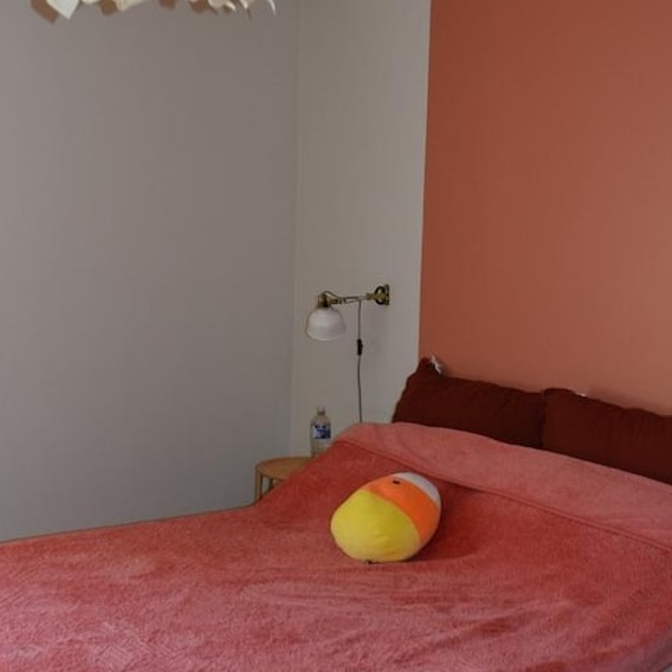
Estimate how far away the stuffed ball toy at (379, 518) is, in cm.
340.6
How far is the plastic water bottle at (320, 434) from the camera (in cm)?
481.2
